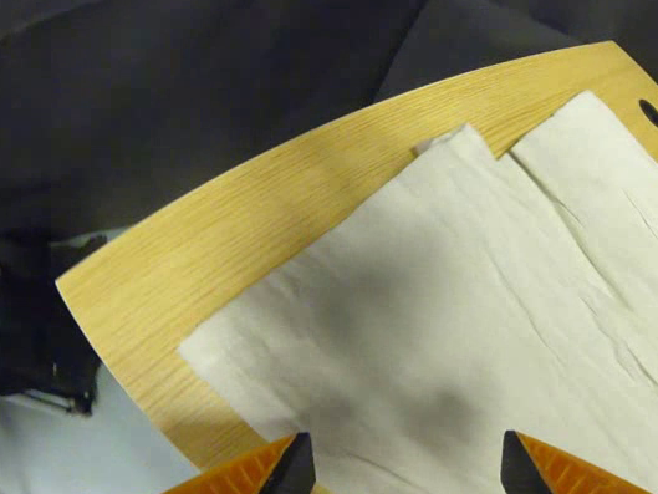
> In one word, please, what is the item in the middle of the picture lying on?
Table
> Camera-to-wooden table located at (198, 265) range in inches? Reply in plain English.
Its depth is about 8.2 in.
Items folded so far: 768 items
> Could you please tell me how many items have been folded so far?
So far, 768 items have been folded.
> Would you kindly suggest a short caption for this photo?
Pale fabric on a wooden table
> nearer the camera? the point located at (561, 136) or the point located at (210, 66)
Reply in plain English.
It's the point located at (561, 136).
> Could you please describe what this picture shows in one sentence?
A piece of pale, cream-coloured fabric lies on a light wooden table, with dark material behind it and two orange and black gripper fingers at the bottom edge.
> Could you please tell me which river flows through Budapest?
The Danube
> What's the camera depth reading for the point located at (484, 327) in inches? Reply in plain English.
About 8.8 in.
